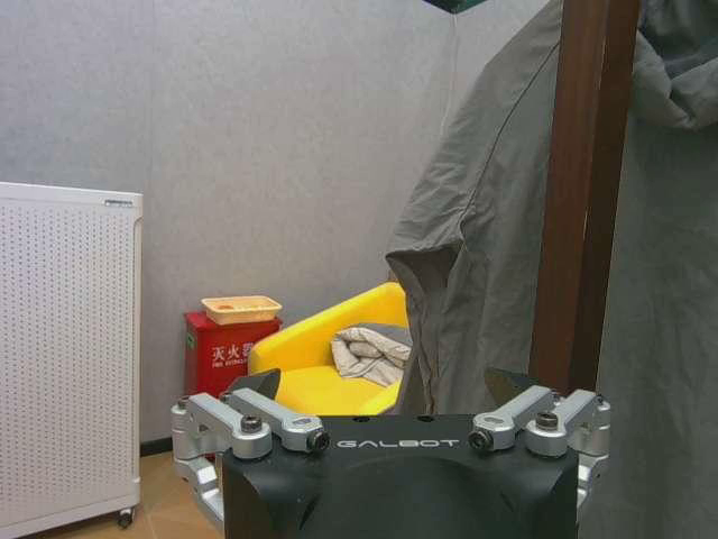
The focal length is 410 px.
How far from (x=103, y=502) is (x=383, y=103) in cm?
180.4

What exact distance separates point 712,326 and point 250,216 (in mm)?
1480

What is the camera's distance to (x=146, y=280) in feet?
4.808

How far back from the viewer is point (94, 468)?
1197 mm

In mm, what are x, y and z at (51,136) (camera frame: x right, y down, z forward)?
(-948, -408, 1271)

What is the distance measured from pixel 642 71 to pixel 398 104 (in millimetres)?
1548

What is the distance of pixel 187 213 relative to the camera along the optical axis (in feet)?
4.931

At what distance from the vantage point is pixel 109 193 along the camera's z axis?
1.155 m

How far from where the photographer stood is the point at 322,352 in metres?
1.608

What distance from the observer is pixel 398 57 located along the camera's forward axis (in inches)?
72.09

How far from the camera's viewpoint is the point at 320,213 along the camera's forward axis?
175.1 centimetres

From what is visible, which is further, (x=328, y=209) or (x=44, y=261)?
(x=328, y=209)

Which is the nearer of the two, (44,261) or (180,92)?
(44,261)

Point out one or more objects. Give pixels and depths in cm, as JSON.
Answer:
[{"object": "red box", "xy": [230, 354], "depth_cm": 152.5}, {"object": "yellow chair", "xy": [327, 376], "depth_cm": 152.6}]

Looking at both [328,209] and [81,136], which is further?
[328,209]

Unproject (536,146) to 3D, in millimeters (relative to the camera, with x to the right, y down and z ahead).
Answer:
(248, -159, 540)

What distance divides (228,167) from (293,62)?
49.9cm

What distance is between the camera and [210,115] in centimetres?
148.6
